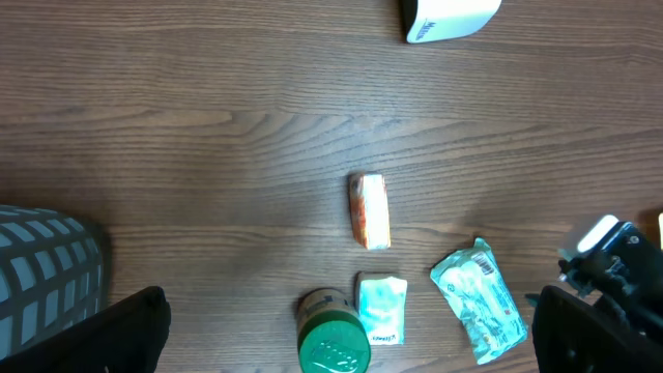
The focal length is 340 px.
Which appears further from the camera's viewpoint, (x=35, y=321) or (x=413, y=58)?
(x=413, y=58)

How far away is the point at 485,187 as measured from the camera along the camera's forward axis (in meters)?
0.399

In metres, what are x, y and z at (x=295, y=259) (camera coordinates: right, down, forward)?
(-0.041, 0.080, 0.375)

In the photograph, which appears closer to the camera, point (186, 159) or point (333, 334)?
point (333, 334)

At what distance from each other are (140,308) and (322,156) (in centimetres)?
30.1

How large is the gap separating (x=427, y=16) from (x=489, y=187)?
205 millimetres

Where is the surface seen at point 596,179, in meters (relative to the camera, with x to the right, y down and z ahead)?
(0.330, -0.009, 0.417)

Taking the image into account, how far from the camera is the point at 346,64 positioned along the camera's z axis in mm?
372

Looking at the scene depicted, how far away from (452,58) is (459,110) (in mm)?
60

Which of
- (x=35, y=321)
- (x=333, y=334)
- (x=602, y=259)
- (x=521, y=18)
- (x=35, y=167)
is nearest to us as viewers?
(x=35, y=321)

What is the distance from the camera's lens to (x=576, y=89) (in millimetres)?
407

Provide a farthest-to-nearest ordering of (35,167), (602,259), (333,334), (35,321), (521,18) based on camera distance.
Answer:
1. (521,18)
2. (35,167)
3. (333,334)
4. (602,259)
5. (35,321)

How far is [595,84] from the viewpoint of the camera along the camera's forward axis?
410 millimetres

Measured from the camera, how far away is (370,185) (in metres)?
0.328

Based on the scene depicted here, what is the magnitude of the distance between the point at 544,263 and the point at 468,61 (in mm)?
264

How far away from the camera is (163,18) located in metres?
0.346

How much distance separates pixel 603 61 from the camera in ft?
1.346

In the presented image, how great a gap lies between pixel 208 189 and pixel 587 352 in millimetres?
345

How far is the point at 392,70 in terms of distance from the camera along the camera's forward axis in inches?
14.89

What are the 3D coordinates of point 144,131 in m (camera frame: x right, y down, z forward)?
(-0.196, -0.059, 0.349)

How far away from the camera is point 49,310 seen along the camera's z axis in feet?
0.756

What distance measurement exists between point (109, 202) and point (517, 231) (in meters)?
0.463

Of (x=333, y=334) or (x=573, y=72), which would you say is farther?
(x=573, y=72)
